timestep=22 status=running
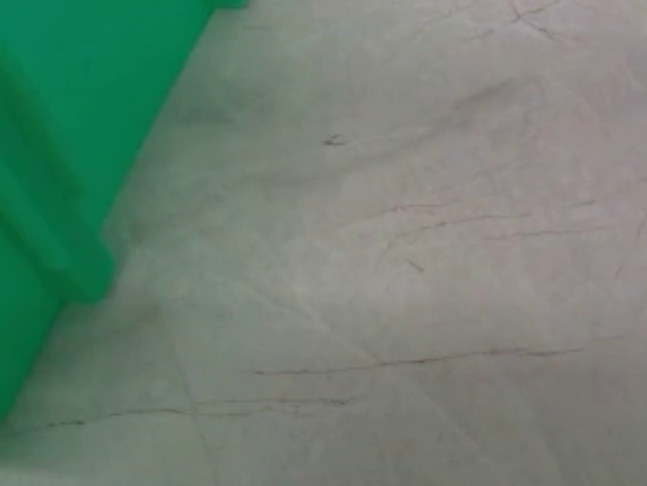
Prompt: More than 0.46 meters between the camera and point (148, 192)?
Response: no

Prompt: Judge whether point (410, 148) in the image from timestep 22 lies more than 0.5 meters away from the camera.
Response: no

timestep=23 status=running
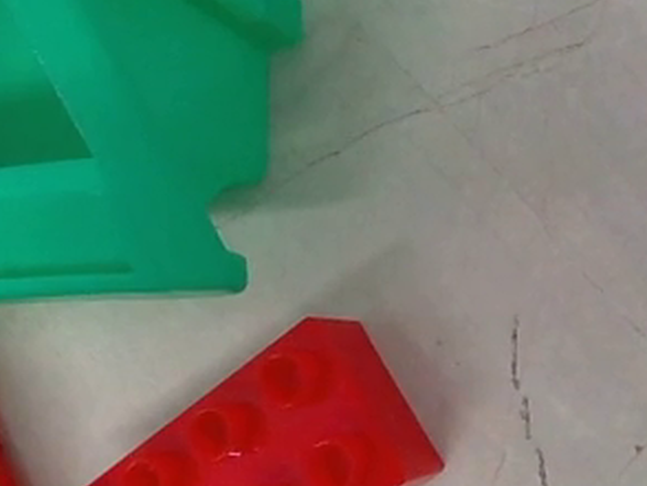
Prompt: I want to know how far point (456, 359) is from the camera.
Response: roughly 0.155 meters

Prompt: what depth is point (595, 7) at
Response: roughly 0.151 meters

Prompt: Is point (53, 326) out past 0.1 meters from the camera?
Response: yes

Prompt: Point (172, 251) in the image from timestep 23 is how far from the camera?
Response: roughly 0.147 meters

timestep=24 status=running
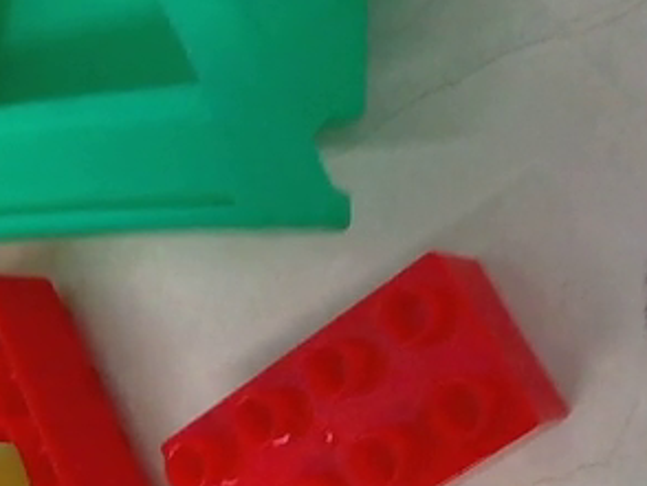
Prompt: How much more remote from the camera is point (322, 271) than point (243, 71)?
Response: roughly 0.045 meters

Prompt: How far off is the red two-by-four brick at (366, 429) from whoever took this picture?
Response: roughly 0.141 meters

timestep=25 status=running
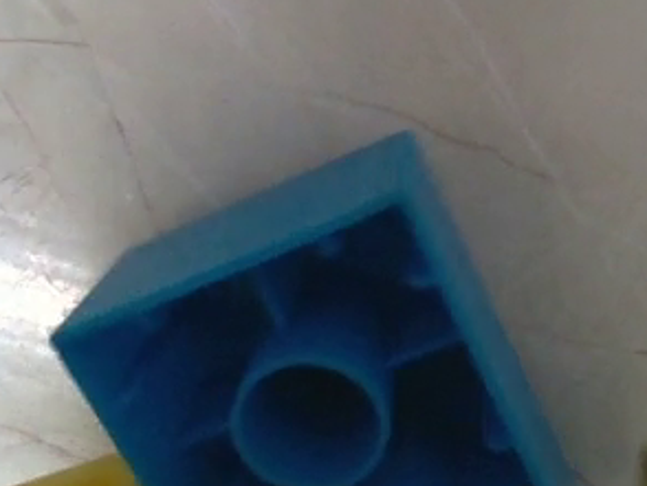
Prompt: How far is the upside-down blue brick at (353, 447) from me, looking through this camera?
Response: roughly 0.077 meters

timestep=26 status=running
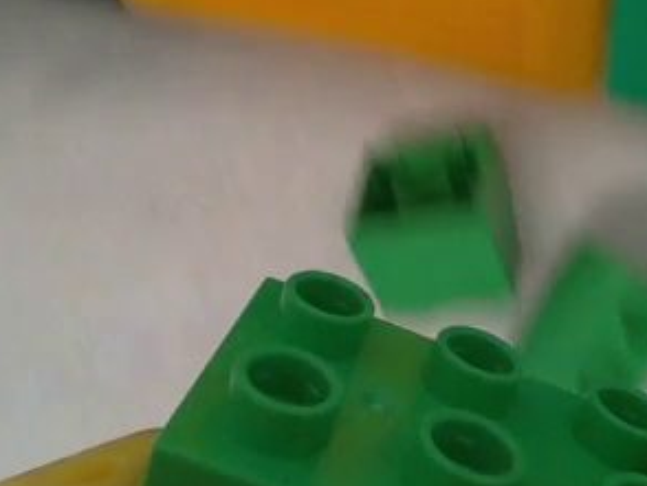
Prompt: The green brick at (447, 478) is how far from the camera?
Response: roughly 0.065 meters

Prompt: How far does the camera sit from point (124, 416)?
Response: roughly 0.249 meters

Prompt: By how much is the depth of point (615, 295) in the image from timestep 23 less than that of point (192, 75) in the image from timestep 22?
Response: 0.079 meters

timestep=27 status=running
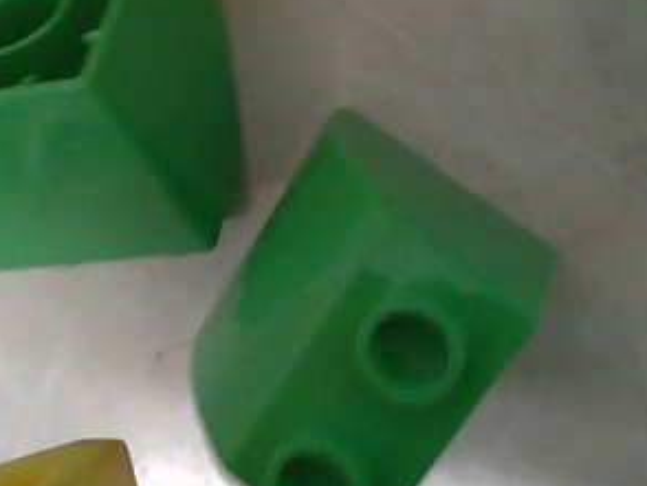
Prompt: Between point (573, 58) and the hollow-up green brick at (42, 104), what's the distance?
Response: roughly 0.057 meters

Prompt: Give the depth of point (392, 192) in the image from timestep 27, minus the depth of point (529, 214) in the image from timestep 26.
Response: -0.119 meters

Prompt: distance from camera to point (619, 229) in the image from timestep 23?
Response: roughly 0.144 meters

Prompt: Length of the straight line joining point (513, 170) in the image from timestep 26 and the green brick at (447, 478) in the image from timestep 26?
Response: roughly 0.148 meters

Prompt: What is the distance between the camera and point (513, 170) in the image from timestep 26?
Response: roughly 0.204 meters

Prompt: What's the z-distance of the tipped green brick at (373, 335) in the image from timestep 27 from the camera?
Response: roughly 0.076 meters

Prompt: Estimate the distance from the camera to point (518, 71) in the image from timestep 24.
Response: roughly 0.153 meters

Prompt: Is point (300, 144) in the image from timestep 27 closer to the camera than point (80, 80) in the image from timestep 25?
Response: no

